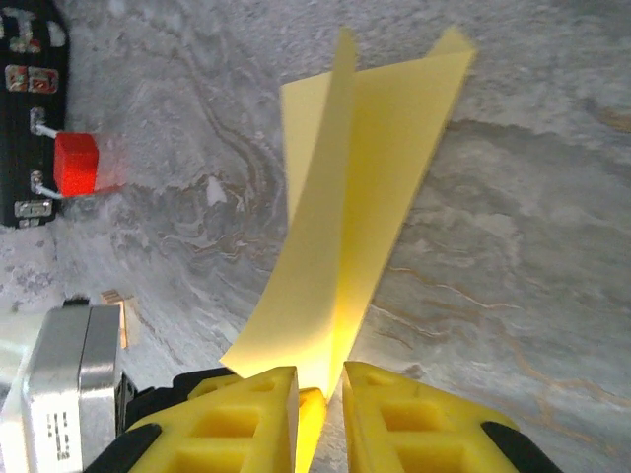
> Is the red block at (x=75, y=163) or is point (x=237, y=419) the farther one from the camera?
Probably the red block at (x=75, y=163).
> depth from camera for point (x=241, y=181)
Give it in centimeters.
It's roughly 21.2cm from the lens.
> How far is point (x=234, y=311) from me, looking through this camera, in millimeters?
The camera is 243mm from point (x=234, y=311).
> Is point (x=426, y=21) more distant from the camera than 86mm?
Yep.
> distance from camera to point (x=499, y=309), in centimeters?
Around 12.3cm.
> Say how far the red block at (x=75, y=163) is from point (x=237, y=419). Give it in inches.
Roughly 15.0in in a straight line.
